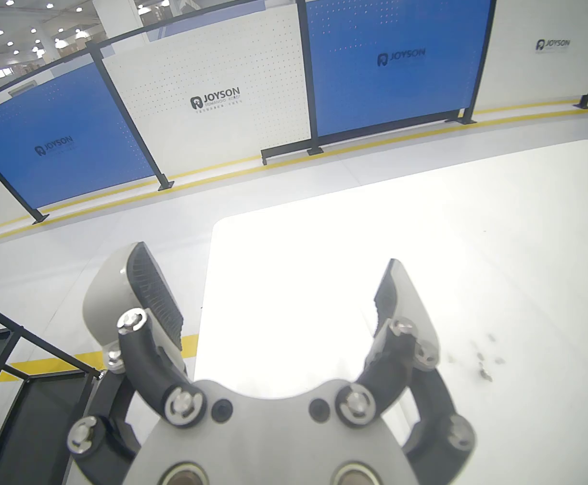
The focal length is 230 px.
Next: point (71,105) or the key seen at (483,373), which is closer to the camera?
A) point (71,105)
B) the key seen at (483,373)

B) the key seen at (483,373)

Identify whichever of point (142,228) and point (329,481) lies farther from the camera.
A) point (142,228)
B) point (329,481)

A) point (142,228)

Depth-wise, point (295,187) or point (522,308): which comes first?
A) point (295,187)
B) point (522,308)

B) point (522,308)

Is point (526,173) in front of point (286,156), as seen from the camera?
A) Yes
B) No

A) Yes

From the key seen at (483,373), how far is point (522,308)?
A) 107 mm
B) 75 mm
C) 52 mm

A) 107 mm

